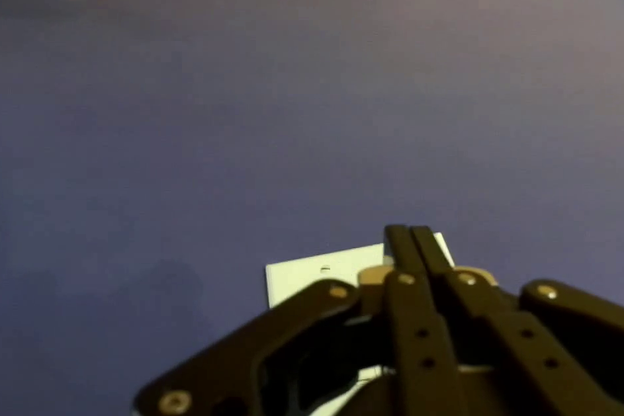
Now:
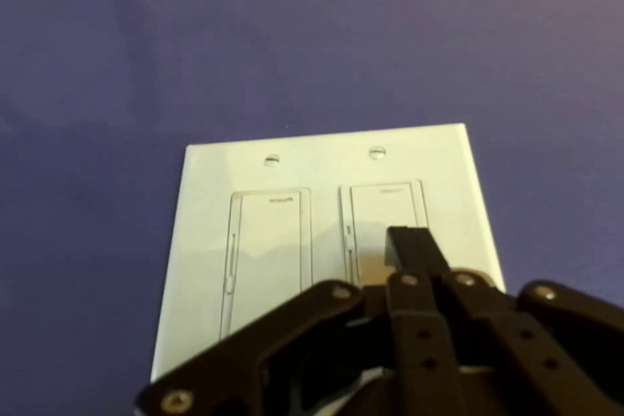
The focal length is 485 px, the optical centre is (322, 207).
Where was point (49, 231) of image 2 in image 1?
[187, 331]
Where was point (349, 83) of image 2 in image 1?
[366, 209]
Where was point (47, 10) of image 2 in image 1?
[144, 177]
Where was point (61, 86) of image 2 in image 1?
[170, 231]
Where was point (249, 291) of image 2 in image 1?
hidden
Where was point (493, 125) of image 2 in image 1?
[462, 229]
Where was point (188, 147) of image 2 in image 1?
[269, 263]
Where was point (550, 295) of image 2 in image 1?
on the gripper
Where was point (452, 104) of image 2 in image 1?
[434, 217]
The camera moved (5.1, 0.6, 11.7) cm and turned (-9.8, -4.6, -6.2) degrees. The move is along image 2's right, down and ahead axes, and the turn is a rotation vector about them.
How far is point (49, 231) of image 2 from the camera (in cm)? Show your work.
Match in image 1: (187, 331)
Lens distortion: small
With the camera's turn undone = (187, 331) rotated by (9.8, 4.6, 6.2) degrees = (223, 232)
Shift in x = 223 - 49 = 174 px
Pixels from centre = 223 - 322 = -99 px
Depth = (focal length * move right - pixels from centre * move ahead) / shift = (485 * 5.1 - (-99) * 11.7) / 174 = (2473.5 - (-1158.3)) / 174 = 3631.8 / 174 = 20.9 cm
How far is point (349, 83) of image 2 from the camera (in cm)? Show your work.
Match in image 1: (366, 209)
Lens distortion: small
With the camera's turn undone = (366, 209) rotated by (9.8, 4.6, 6.2) degrees = (411, 132)
Shift in x = 411 - 349 = 62 px
Pixels from centre = 411 - 322 = 89 px
Depth = (focal length * move right - pixels from centre * move ahead) / shift = (485 * 5.1 - 89 * 11.7) / 62 = (2473.5 - 1041.3) / 62 = 1432.2 / 62 = 23.1 cm
